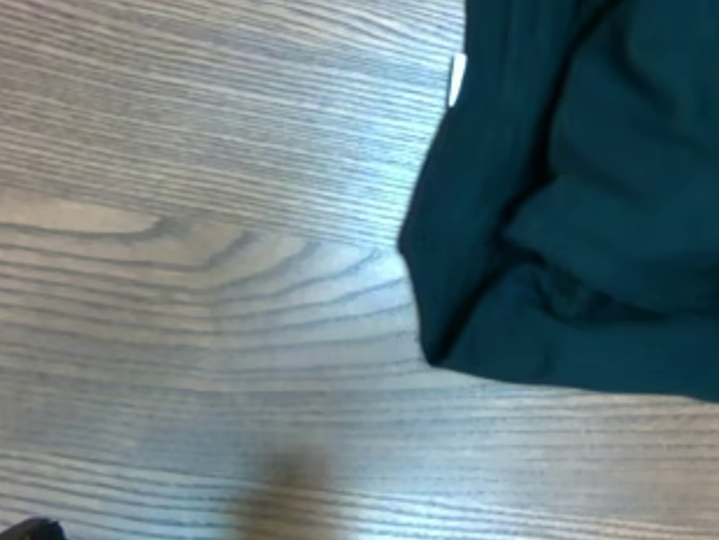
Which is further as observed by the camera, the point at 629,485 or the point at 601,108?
the point at 629,485

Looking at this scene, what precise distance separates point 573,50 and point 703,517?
258mm

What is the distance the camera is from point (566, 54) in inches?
14.29

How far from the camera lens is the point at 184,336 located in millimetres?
371

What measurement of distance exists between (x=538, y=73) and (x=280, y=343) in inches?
7.17

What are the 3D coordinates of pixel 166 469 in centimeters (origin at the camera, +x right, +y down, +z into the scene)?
(-9.3, 9.7, 37.4)

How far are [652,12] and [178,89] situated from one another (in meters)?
0.22

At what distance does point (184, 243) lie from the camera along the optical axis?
36.8 cm

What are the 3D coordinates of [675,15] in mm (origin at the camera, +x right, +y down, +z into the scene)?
(146, -118, 339)

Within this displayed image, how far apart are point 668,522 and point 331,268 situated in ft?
0.74

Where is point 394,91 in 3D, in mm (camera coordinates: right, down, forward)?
(18, -86, 369)

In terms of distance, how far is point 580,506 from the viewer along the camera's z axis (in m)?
0.39

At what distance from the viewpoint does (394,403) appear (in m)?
0.38

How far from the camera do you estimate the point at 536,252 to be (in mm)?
348

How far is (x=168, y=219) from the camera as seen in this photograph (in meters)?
0.37

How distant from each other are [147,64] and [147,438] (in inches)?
6.95

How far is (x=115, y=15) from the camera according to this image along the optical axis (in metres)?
0.36

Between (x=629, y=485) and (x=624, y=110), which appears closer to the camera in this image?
(x=624, y=110)

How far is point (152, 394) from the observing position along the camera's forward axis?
0.37 metres

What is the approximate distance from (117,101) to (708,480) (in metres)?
0.36
